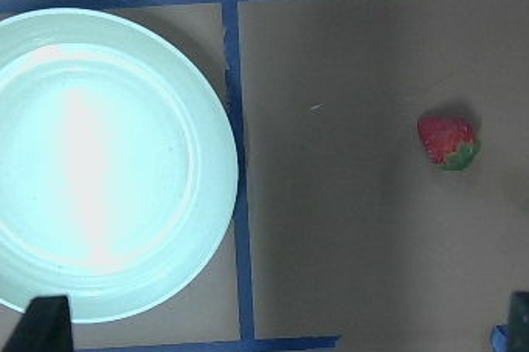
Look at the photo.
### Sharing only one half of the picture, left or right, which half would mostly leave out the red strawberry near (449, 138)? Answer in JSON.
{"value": "left"}

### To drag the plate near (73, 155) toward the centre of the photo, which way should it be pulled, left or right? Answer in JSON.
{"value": "right"}

